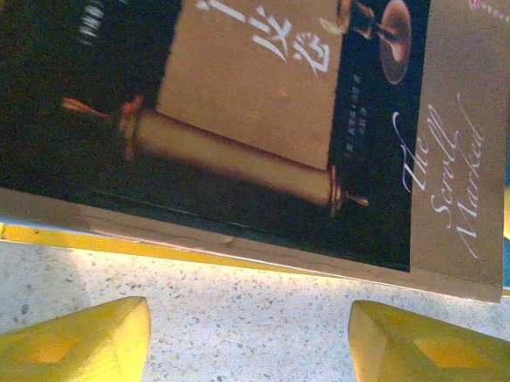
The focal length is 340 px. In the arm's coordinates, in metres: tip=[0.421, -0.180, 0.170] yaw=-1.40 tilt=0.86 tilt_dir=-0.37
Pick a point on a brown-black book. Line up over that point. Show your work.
Brown-black book: at (253, 114)
Where the gripper would land: (128, 290)
Error right in the picture ≈ -0.002 m
Error up in the picture ≈ 0.056 m
Picture right, in the arm's axes = (cos(yaw), sin(yaw)) = (cos(-1.40), sin(-1.40)) = (0.170, -0.985)
Picture up, in the arm's axes = (-sin(yaw), cos(yaw)) = (0.985, 0.170)
Move = error right × picture right + error up × picture up = -0.002 × (0.170, -0.985) + 0.056 × (0.985, 0.170) = (0.055, 0.011) m
New position = tip + move = (0.421, -0.180) + (0.055, 0.011) = (0.476, -0.169) m
Length of the move = √(0.055² + 0.011²) = 0.056 m
Lined up before moving (within 0.02 m)? 0.056 ≥ 0.02, so no
